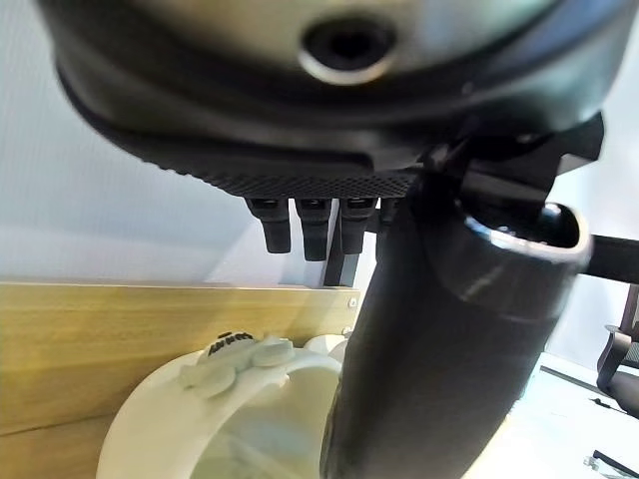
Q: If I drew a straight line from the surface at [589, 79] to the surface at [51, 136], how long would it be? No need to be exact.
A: About 27 centimeters, straight-line.
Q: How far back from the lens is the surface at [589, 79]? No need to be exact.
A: 5 centimeters or so.
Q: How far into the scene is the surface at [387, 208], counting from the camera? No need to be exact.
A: 14 centimeters from the camera.
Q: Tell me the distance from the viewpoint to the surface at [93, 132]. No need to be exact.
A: I'd estimate 21 centimeters.
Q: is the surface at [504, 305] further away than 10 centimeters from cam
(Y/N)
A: N
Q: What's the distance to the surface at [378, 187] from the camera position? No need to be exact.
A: Around 8 centimeters.
